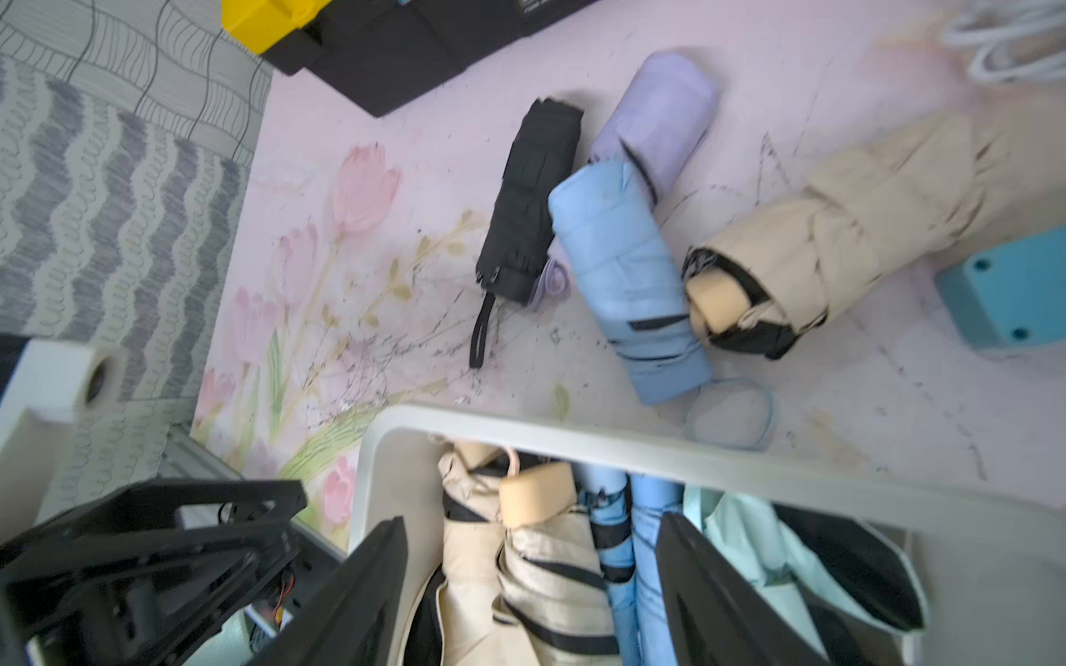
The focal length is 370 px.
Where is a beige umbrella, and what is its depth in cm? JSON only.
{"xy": [890, 202], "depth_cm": 19.7}
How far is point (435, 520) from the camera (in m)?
0.247
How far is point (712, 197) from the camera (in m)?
0.286
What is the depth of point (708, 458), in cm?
14.0
